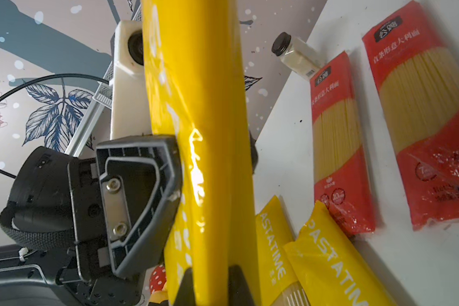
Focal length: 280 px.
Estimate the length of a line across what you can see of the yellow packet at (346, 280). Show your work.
Actual span ≈ 7.6 cm
Endpoints: (311, 305), (366, 266)
Span in pixels = √((366 - 311)² + (305 - 266)²) = 67 px
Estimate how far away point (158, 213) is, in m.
0.120
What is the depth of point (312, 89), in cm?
51.8
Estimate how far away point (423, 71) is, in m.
0.331
